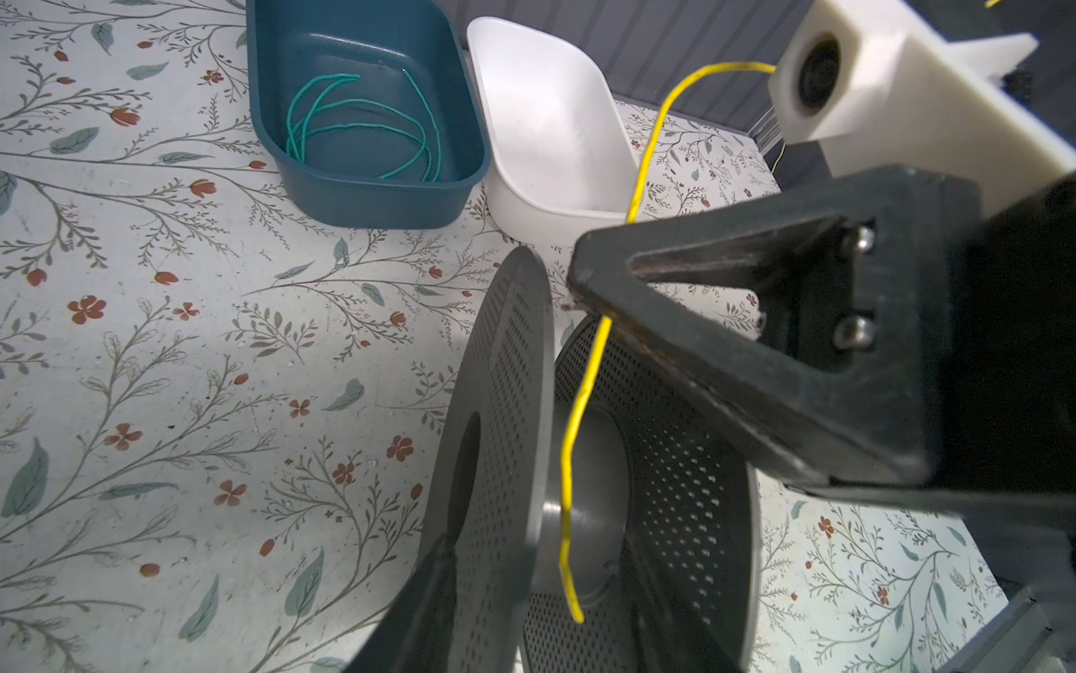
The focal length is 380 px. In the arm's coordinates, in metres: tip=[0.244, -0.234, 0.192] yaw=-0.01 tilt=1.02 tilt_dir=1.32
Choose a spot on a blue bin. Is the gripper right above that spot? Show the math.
Blue bin: pixel (374, 197)
Where the gripper would land: (535, 555)
Offset right in the image ≈ -0.076 m
Offset up in the image ≈ 0.216 m
Image right, in the arm's axes = (cos(yaw), sin(yaw)) = (cos(-0.01), sin(-0.01)) = (1.000, -0.010)
Image up, in the arm's axes = (-sin(yaw), cos(yaw)) = (0.010, 1.000)
Move = offset right * image right + offset up * image up = -0.076 * (1.000, -0.010) + 0.216 * (0.010, 1.000) = (-0.074, 0.217) m
New position = tip + move = (0.244, -0.234) + (-0.074, 0.217) = (0.170, -0.017) m
Distance to move = sqrt((-0.074)^2 + 0.217^2) = 0.229 m
Lined up (within 0.02 m)? 0.229 >= 0.02, so no
